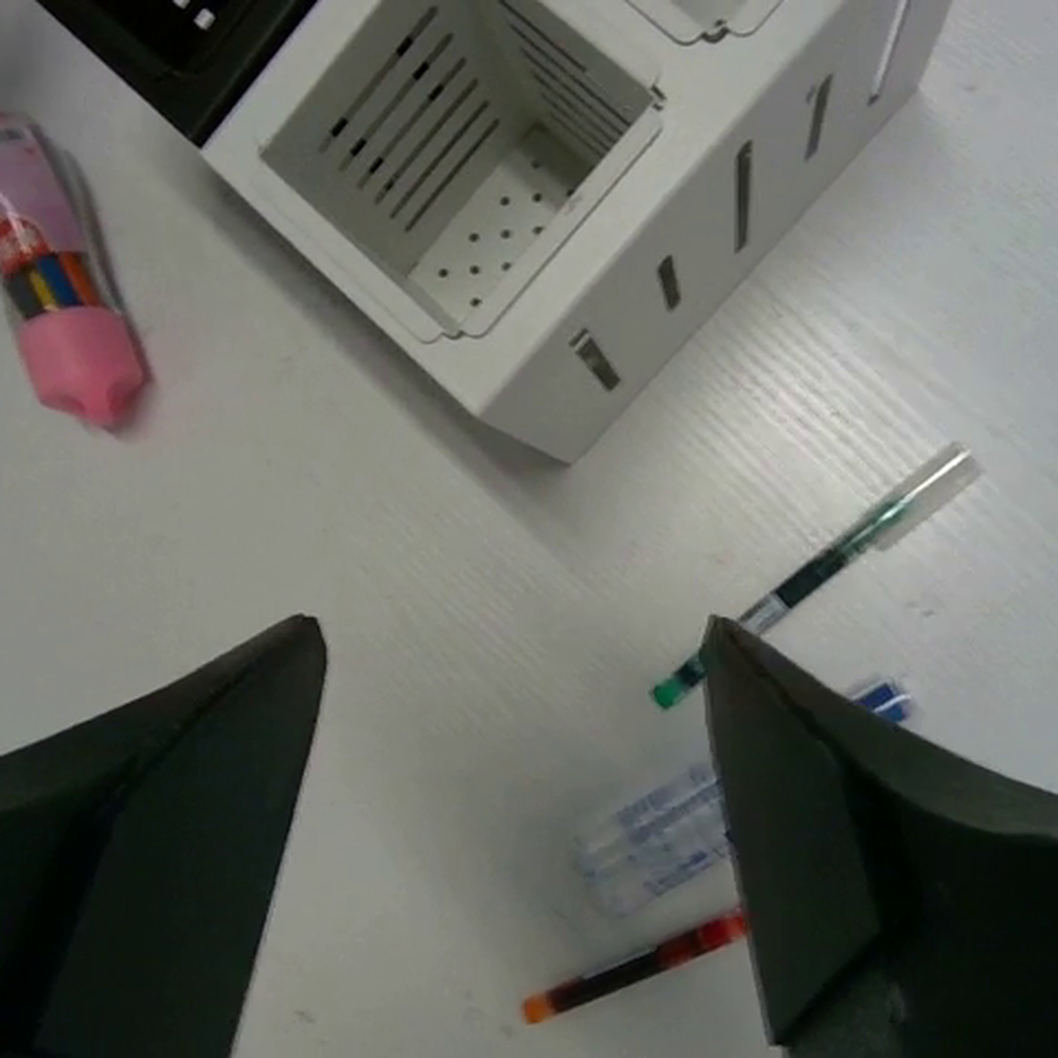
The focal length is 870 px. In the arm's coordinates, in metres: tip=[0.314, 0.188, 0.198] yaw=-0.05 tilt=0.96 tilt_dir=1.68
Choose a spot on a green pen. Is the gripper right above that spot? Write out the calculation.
Green pen: pixel (948, 474)
Where the gripper would land: (637, 613)
Gap right in the image ≈ 0.112 m
Gap up in the image ≈ 0.051 m
Image right, in the arm's axes = (cos(yaw), sin(yaw)) = (cos(-0.05), sin(-0.05)) = (0.999, -0.050)
Image up, in the arm's axes = (-sin(yaw), cos(yaw)) = (0.050, 0.999)
Move = gap right * image right + gap up * image up = 0.112 * (0.999, -0.050) + 0.051 * (0.050, 0.999) = (0.114, 0.045) m
Goal = tip + move = (0.314, 0.188) + (0.114, 0.045) = (0.428, 0.233) m
Length of the move = sqrt(0.114^2 + 0.045^2) = 0.123 m
Lined up (within 0.02 m)? 0.123 >= 0.02, so no
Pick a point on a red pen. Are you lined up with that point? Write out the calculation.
Red pen: pixel (721, 931)
Where the gripper would land: (637, 613)
Gap right in the image ≈ 0.032 m
Gap up in the image ≈ -0.116 m
Image right, in the arm's axes = (cos(yaw), sin(yaw)) = (cos(-0.05), sin(-0.05)) = (0.999, -0.050)
Image up, in the arm's axes = (-sin(yaw), cos(yaw)) = (0.050, 0.999)
Move = gap right * image right + gap up * image up = 0.032 * (0.999, -0.050) + (-0.116) * (0.050, 0.999) = (0.026, -0.117) m
Goal = tip + move = (0.314, 0.188) + (0.026, -0.117) = (0.340, 0.071) m
Length of the move = sqrt(0.026^2 + (-0.117)^2) = 0.120 m
Lined up (within 0.02 m)? 0.120 >= 0.02, so no
